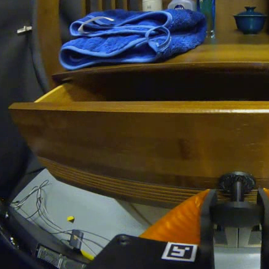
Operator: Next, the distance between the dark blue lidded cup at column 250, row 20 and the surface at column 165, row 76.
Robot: Roughly 25.5 centimetres.
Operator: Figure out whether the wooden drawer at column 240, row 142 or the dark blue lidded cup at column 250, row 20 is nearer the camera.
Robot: The wooden drawer.
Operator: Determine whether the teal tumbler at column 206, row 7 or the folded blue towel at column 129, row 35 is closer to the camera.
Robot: The folded blue towel.
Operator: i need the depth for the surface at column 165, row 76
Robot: Roughly 21.3 centimetres.
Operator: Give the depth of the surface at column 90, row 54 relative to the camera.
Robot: Roughly 23.5 centimetres.
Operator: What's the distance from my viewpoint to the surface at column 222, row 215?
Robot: Roughly 9.9 centimetres.
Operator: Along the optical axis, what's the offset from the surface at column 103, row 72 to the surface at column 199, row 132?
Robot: Roughly -11.4 centimetres.
